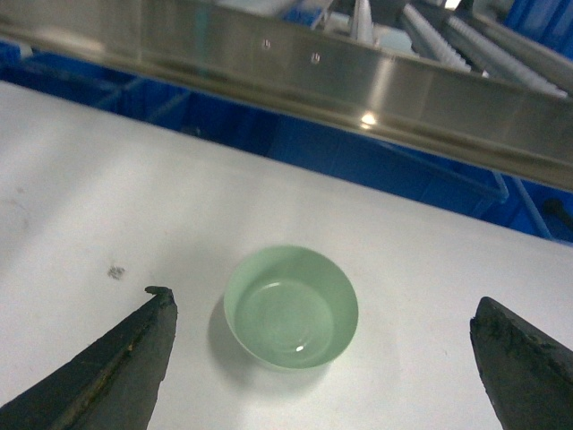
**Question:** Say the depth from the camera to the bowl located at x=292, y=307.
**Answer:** 356 millimeters from the camera.

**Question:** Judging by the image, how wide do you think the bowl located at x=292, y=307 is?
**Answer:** Somewhere near 118 millimeters.

